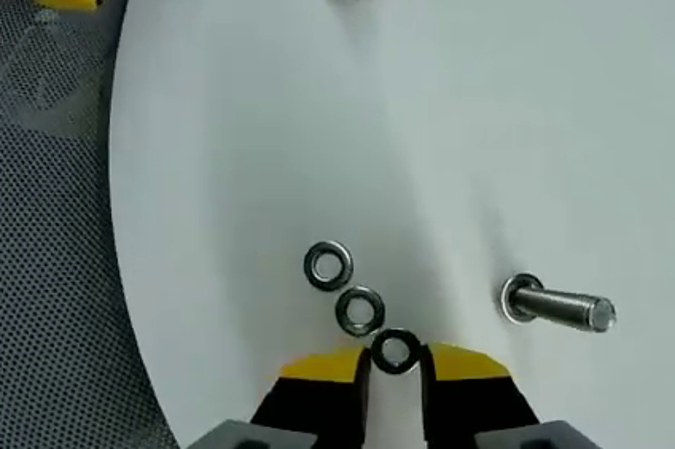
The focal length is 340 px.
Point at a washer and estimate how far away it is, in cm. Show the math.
Position in the image: (322, 249)
Edge pixels: (303, 265), (352, 265)
Span in pixels = 352 - 303 = 49 px
Real span ≈ 2.0 cm
Depth = focal length · real span / span in pixels = 340 · 2.0 / 49 = 13.9 cm
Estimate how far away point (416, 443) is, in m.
0.114
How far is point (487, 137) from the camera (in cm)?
13.9
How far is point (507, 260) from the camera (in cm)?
12.9
